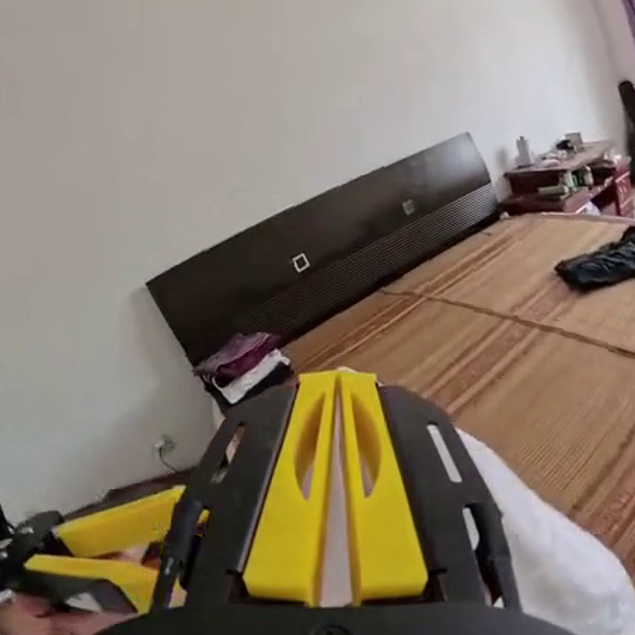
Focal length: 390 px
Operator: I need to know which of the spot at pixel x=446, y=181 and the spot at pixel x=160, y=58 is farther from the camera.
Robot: The spot at pixel x=446, y=181.
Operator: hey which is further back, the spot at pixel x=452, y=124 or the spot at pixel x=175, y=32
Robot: The spot at pixel x=452, y=124.
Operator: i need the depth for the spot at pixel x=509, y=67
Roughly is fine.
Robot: Roughly 2.0 metres.
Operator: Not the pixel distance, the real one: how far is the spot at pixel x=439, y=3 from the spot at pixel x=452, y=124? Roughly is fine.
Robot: Roughly 0.8 metres.
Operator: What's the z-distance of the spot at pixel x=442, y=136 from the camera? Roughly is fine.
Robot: Roughly 2.0 metres.
